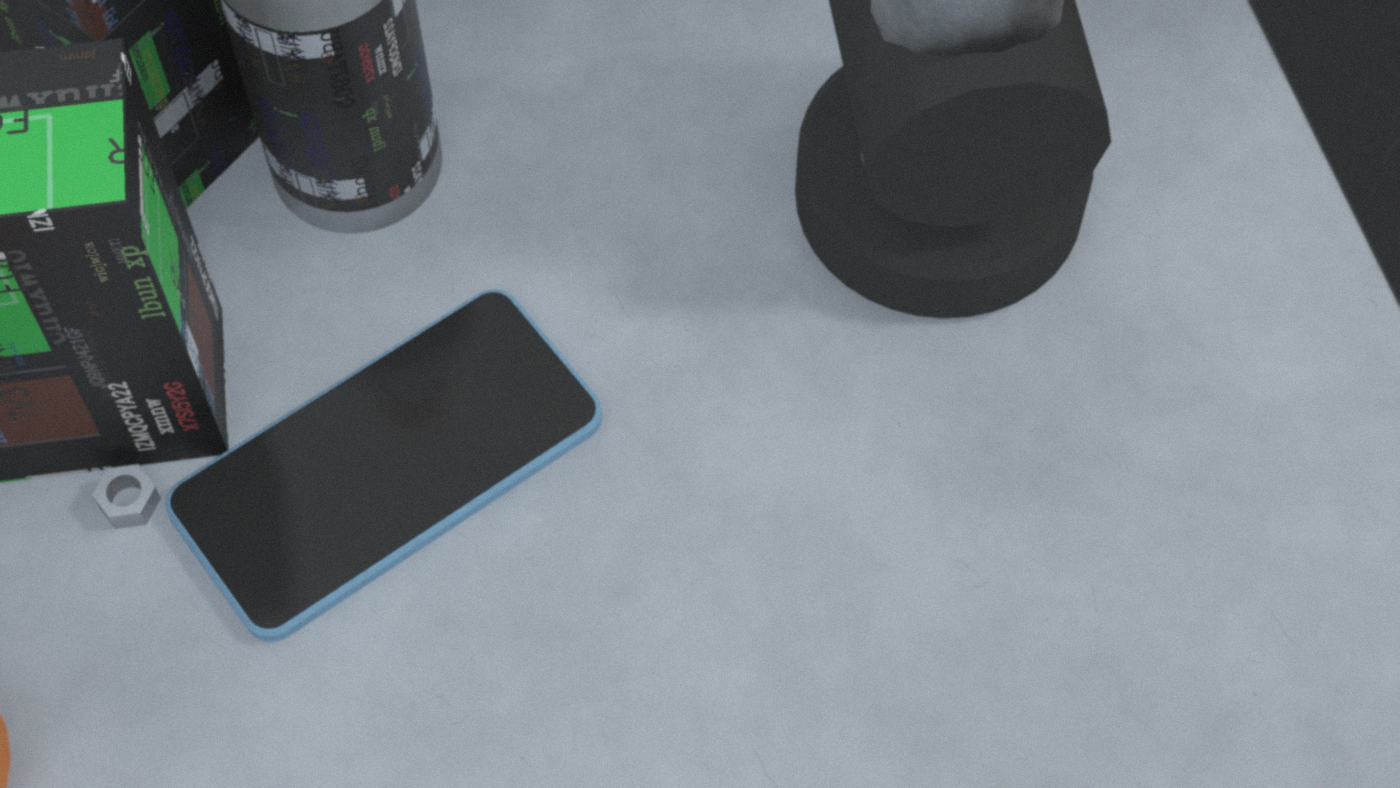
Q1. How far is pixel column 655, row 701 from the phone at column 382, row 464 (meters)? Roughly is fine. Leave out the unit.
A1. 0.13

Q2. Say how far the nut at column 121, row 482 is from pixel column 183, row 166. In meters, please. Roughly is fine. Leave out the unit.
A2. 0.12

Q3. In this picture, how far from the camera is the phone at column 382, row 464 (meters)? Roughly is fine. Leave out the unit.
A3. 0.81

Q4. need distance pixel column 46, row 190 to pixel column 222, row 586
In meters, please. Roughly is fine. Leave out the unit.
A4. 0.17

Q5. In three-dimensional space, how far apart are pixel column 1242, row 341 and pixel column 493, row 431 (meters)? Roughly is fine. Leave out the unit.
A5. 0.28

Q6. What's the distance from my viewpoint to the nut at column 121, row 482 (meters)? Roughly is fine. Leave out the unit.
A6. 0.81

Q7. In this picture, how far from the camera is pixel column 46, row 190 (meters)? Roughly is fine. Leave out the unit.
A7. 0.68

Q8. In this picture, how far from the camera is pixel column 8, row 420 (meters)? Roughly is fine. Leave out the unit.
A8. 0.78

